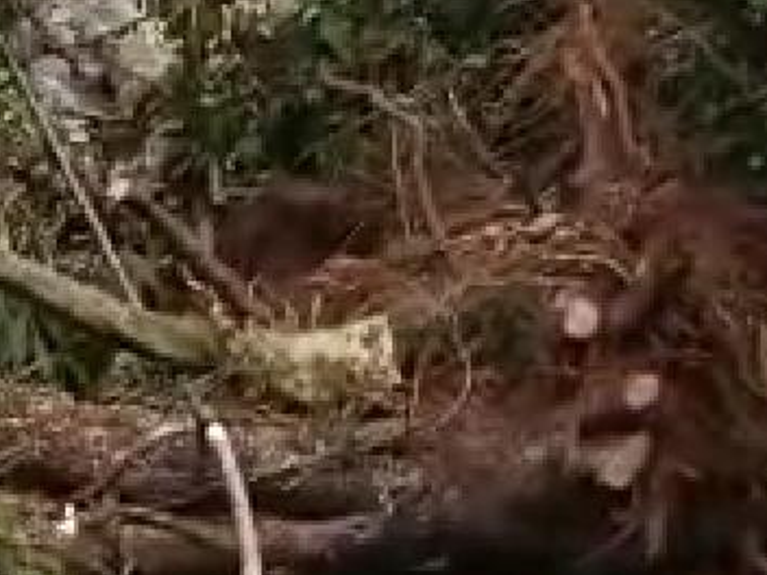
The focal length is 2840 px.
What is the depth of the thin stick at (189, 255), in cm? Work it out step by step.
Edge pixels: (128, 192), (265, 323)
Real span ≈ 33.7 cm
Span in pixels = sqrt((265 - 128)^2 + (323 - 192)^2) = 190 px
Depth = focal length * real span / span in pixels = 2840 * 33.7 / 190 = 503.7 cm
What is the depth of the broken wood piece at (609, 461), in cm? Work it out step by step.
Edge pixels: (575, 455), (651, 455)
Real span ≈ 11.8 cm
Span in pixels = 651 - 575 = 76 px
Depth = focal length * real span / span in pixels = 2840 * 11.8 / 76 = 440.9 cm
